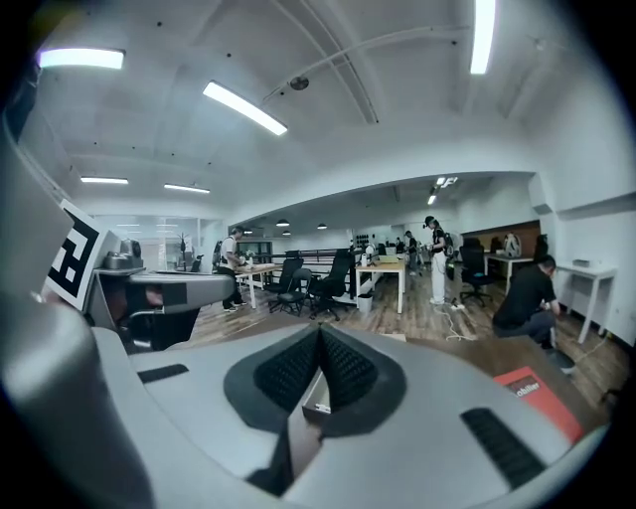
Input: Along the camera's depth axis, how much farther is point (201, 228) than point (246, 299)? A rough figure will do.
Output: 0.6 m
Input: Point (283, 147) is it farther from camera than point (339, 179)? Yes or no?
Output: yes
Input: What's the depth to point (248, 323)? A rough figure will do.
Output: 2.1 m
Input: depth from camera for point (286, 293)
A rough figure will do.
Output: 2.3 m
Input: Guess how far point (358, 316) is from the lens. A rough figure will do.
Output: 2.2 m
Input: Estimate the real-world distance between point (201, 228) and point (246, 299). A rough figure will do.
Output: 2.7 m
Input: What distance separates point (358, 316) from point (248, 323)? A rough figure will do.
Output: 1.7 m
